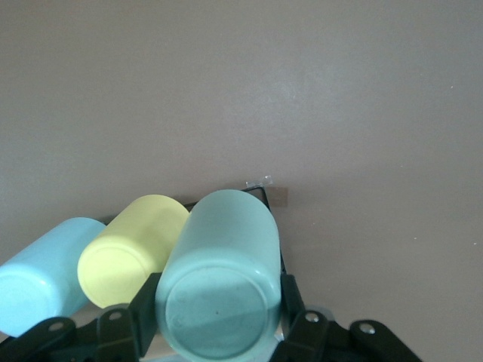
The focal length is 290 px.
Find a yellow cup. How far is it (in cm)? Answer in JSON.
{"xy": [133, 248], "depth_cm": 19.1}
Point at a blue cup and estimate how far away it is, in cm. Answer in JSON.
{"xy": [41, 289], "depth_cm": 20.0}
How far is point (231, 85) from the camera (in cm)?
33.2
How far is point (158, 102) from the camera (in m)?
0.338
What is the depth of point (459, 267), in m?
0.344
